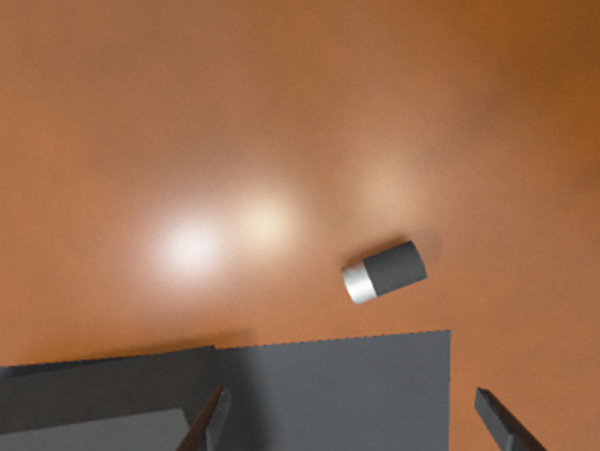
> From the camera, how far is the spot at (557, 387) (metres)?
Around 0.311 m.
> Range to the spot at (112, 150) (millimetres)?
Close to 281 mm.
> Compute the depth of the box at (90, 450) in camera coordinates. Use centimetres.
Close to 25.8 cm.
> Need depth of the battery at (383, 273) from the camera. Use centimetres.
It's 26.0 cm away.
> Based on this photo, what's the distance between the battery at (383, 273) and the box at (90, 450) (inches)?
The distance is about 10.3 in.
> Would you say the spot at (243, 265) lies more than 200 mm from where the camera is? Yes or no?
Yes
